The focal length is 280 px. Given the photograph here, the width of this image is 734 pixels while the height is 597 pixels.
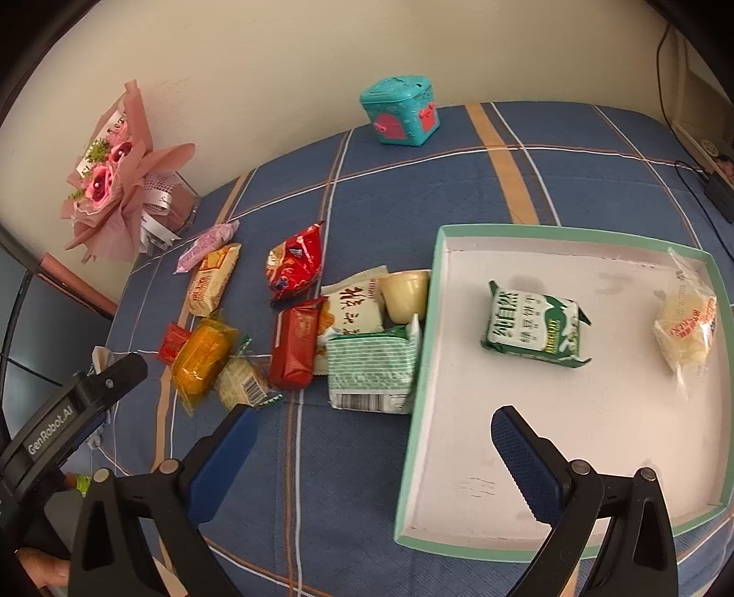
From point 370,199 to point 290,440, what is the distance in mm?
253

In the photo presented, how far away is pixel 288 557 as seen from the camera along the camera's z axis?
16.7 centimetres

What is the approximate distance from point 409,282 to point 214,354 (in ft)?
0.664

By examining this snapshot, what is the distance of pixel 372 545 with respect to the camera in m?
0.156

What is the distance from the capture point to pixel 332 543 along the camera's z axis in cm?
16.4

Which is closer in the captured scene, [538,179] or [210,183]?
[538,179]

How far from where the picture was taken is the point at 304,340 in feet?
0.701

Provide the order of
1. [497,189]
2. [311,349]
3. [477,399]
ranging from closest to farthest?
[477,399] → [311,349] → [497,189]

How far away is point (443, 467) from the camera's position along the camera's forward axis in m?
0.166

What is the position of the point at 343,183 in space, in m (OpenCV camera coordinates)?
(-0.035, -0.173, 0.318)

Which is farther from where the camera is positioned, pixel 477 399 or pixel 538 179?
pixel 538 179

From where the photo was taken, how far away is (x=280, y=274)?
0.747ft

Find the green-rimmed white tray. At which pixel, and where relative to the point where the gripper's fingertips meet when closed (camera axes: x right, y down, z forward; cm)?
(415,413), offset (2.5, 1.8, 3.4)

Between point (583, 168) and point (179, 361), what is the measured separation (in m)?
0.480

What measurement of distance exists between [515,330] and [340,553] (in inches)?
7.96

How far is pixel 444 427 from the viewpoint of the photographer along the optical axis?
0.178 m

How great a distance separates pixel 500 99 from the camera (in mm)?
322

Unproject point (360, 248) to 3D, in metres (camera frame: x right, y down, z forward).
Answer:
(-0.011, -0.072, 0.266)
